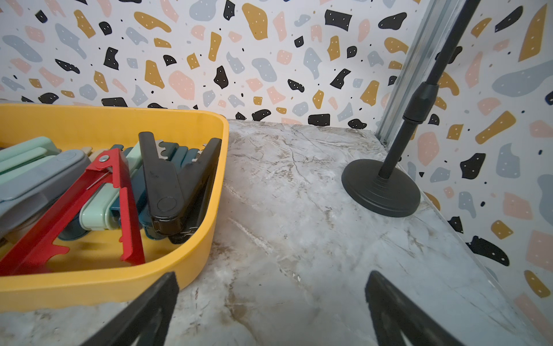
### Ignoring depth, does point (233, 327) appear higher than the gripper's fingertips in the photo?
No.

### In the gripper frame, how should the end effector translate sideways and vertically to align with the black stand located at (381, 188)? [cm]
Move 15.9 centimeters to the right and 6.1 centimeters down.

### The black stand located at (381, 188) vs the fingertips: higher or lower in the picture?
In the picture, the black stand located at (381, 188) appears higher than the fingertips.

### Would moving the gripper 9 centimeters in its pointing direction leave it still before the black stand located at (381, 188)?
yes

